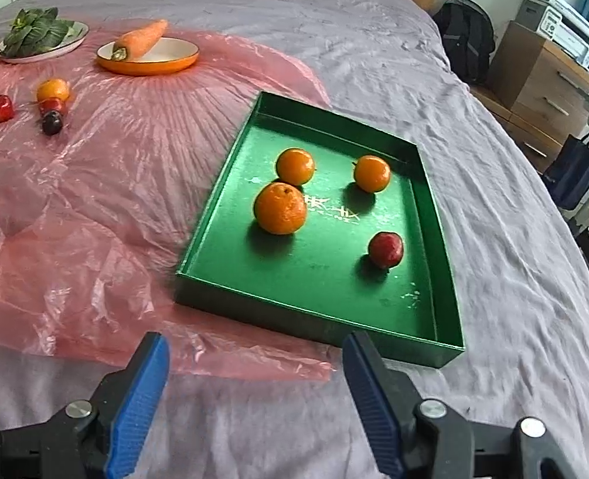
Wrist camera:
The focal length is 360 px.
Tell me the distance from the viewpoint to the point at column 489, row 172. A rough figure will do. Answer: 54 cm
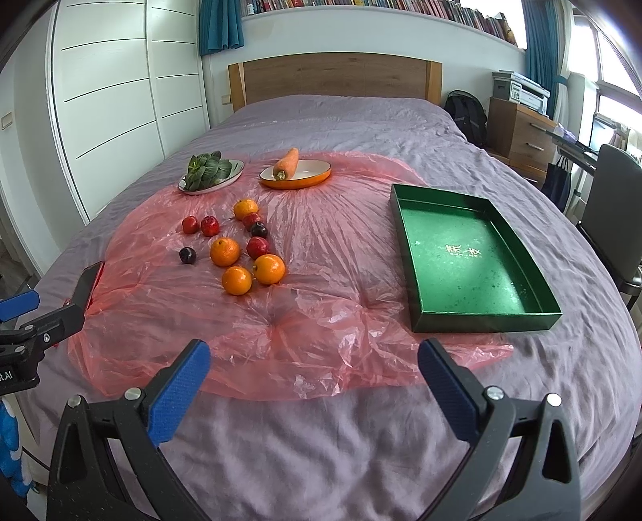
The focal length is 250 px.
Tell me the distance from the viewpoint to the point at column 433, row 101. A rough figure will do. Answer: 131 cm
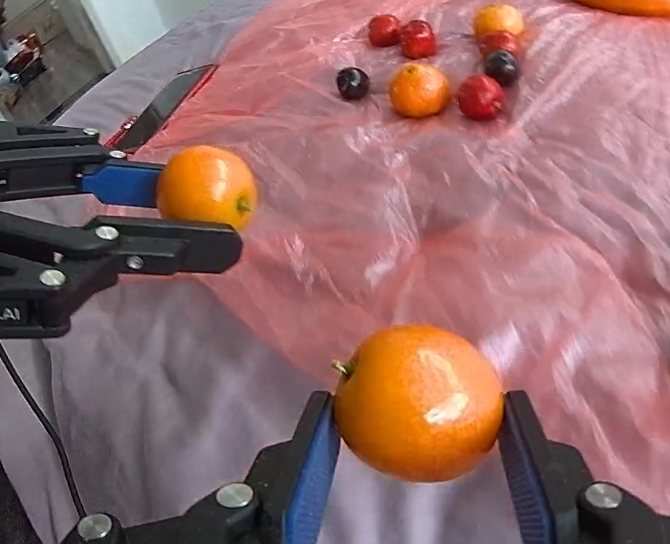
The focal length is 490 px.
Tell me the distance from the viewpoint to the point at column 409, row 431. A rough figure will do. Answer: 10 cm
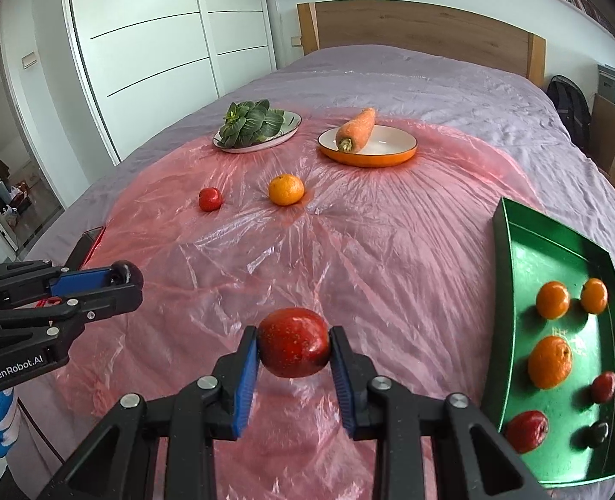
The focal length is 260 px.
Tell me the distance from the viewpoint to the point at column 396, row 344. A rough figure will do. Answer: 18 cm
